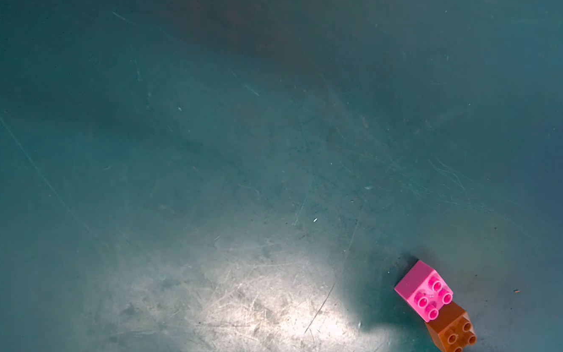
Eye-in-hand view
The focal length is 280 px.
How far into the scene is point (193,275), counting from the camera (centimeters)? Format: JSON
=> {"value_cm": 19.1}
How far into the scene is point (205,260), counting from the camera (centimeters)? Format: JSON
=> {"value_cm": 19.0}
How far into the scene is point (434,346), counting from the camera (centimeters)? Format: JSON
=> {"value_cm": 23.9}
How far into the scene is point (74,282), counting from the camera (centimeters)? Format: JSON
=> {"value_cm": 18.1}
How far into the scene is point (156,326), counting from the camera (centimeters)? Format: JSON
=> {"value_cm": 19.4}
